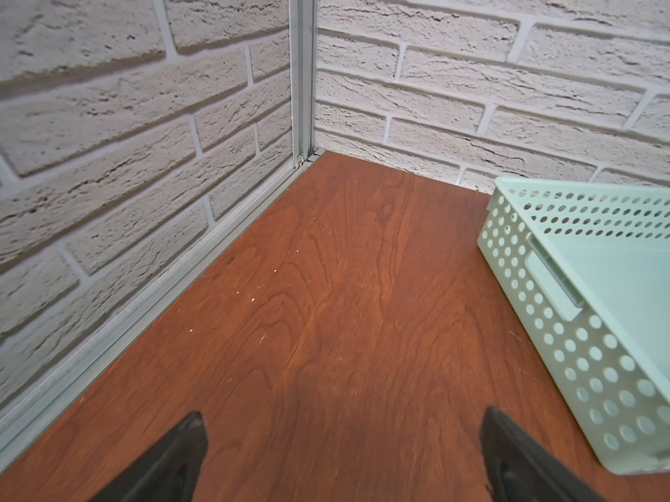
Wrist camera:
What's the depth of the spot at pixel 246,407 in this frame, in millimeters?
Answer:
209
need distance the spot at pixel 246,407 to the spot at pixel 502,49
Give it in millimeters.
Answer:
489
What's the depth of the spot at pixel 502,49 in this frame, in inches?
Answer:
14.5
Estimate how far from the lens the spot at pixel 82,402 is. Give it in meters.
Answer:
0.208
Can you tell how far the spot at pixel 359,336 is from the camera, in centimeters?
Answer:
25.4
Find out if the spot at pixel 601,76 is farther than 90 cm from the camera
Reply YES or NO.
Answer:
NO
